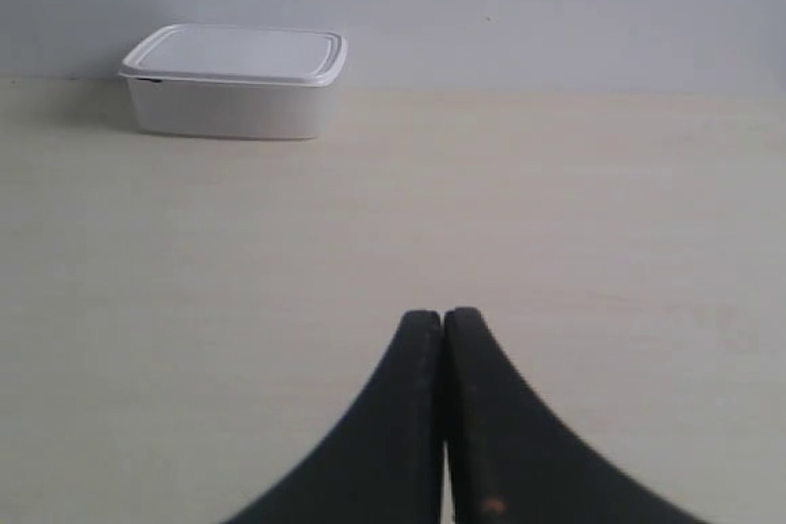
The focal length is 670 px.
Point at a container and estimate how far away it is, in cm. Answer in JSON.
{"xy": [203, 80], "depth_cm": 56.7}
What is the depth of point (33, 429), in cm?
33.0
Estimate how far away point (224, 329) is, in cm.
39.4
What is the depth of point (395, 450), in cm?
7.4
